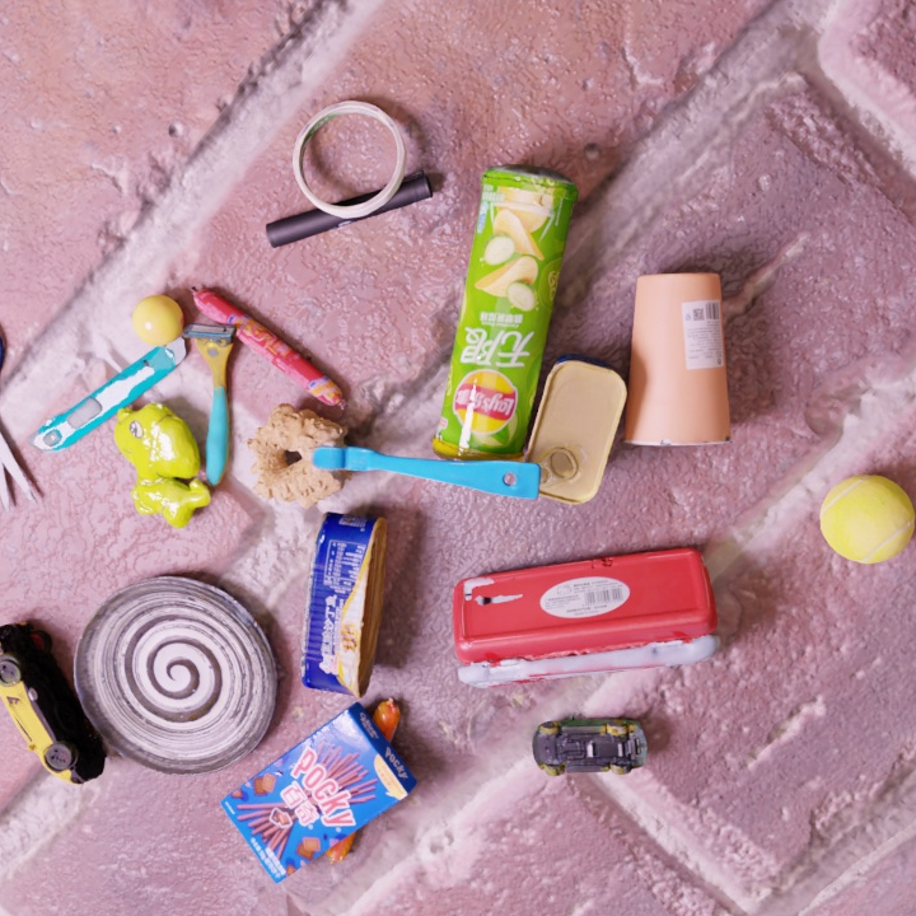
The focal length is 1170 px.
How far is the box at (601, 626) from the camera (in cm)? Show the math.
Endpoints: (453, 631), (714, 602)
Actual size ≈ 20.7 cm
Size in the image = sqrt((714 - 453)^2 + (631 - 602)^2) = 263 px
Depth = focal length * actual size / size in the image = 1170 * 20.7 / 263 = 92.1 cm
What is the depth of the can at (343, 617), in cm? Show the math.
Endpoints: (355, 515), (335, 692)
Actual size ≈ 14.2 cm
Size in the image = sqrt((355 - 335)^2 + (692 - 515)^2) = 178 px
Depth = focal length * actual size / size in the image = 1170 * 14.2 / 178 = 93.3 cm
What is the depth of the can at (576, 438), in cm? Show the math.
Endpoints: (594, 360), (555, 499)
Actual size ≈ 10.8 cm
Size in the image = sqrt((594 - 555)^2 + (499 - 360)^2) = 144 px
Depth = focal length * actual size / size in the image = 1170 * 10.8 / 144 = 87.8 cm
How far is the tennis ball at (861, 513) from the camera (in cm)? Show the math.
Endpoints: (819, 518), (915, 518)
Actual size ≈ 7.1 cm
Size in the image = 915 - 819 = 96 px
Depth = focal length * actual size / size in the image = 1170 * 7.1 / 96 = 86.5 cm
